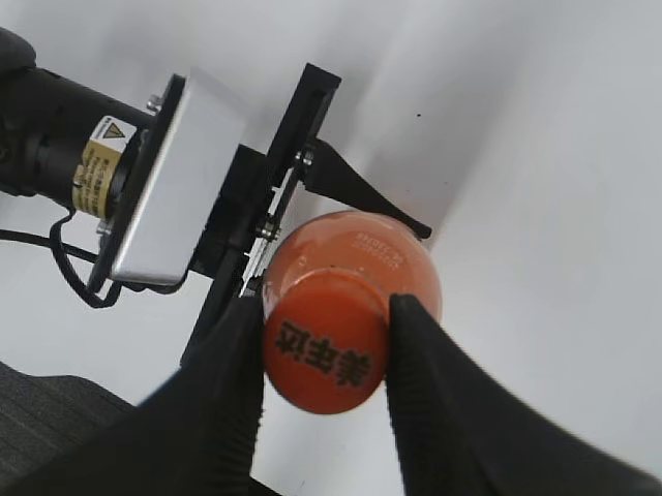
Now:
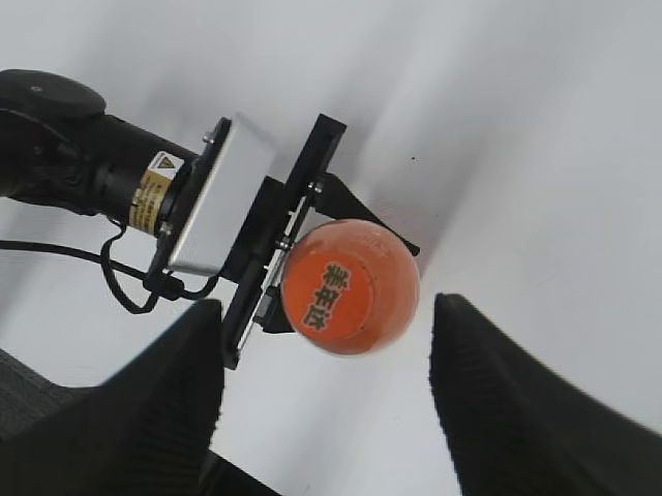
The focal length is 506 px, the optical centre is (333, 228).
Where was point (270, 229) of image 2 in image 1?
[248, 217]
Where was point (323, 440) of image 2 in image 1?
[318, 433]
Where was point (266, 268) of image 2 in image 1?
[247, 254]
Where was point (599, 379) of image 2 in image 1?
[628, 367]
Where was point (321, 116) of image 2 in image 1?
[308, 66]
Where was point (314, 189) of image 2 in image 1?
[303, 161]
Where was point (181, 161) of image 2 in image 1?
[132, 129]
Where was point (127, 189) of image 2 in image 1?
[66, 166]
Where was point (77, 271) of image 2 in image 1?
[34, 249]
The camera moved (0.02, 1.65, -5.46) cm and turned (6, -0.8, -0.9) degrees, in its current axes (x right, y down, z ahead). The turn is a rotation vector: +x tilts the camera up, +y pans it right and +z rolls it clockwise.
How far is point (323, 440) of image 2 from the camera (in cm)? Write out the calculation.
Same point in image 1: (318, 433)
Lens distortion: small
Corrected for the turn = (318, 433) rotated by (-6, 0.8, 0.9) degrees = (321, 497)
Disparity in y = 497 - 440 = 57 px
Pixels from centre = 497 - 228 = 269 px
Depth = (focal length * move down - pixels from centre * move ahead) / disparity = (506 * 1.65 - 269 * (-5.46)) / 57 = (834.9 - (-1468.74)) / 57 = 2303.64 / 57 = 40.4 cm
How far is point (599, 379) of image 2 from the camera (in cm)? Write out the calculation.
Same point in image 1: (628, 367)
Lens distortion: small
Corrected for the turn = (628, 367) rotated by (-6, 0.8, 0.9) degrees = (646, 432)
Disparity in y = 432 - 379 = 53 px
Pixels from centre = 432 - 228 = 204 px
Depth = (focal length * move down - pixels from centre * move ahead) / disparity = (506 * 1.65 - 204 * (-5.46)) / 53 = (834.9 - (-1113.84)) / 53 = 1948.74 / 53 = 36.8 cm
